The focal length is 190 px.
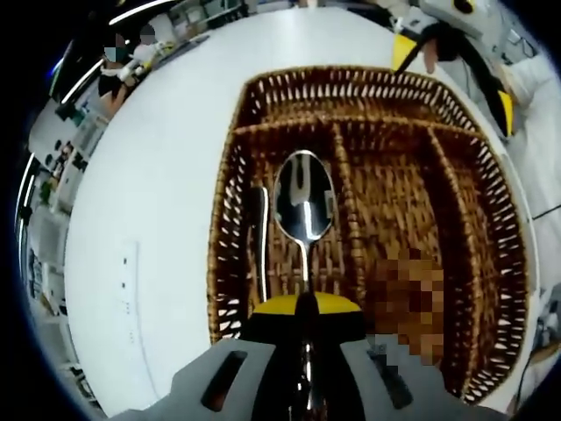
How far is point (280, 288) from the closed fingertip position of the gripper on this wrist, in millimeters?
11

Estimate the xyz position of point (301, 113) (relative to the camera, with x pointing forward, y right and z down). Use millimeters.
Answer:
(185, 4, -113)

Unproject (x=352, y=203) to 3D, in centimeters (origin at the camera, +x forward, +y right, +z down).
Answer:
(10.0, 3.0, -0.7)

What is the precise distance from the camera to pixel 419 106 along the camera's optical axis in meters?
0.176

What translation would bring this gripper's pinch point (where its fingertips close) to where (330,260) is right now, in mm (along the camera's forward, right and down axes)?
(4, 26, -19)

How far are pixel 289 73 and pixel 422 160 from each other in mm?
162

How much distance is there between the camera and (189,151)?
0.636 feet

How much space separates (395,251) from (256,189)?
12.2 centimetres

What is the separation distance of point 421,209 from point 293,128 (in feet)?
0.400

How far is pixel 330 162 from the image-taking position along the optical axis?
148 mm

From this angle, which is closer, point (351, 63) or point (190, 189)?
point (190, 189)

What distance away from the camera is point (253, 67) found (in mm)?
255

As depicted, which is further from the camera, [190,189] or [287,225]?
[190,189]

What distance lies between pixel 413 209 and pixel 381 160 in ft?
0.167

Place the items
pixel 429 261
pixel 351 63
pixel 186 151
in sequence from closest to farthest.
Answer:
pixel 429 261, pixel 186 151, pixel 351 63

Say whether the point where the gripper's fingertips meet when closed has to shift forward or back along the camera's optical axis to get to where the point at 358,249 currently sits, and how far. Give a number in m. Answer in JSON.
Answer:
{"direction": "back", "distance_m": 0.033}

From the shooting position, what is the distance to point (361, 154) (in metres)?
0.152

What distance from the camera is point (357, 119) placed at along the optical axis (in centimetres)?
11.9

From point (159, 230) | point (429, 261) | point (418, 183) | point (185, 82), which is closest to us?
point (429, 261)

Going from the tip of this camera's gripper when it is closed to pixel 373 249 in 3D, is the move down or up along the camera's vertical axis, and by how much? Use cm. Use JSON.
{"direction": "up", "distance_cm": 2.6}

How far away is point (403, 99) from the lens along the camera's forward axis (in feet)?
0.585

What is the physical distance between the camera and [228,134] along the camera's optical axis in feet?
0.414

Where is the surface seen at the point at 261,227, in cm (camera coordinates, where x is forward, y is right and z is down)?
(14.2, -2.8, 0.9)

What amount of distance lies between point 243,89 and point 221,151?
0.073m

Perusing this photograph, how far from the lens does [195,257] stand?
147 millimetres

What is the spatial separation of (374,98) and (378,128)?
0.338ft

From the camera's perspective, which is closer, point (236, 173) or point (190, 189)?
point (236, 173)
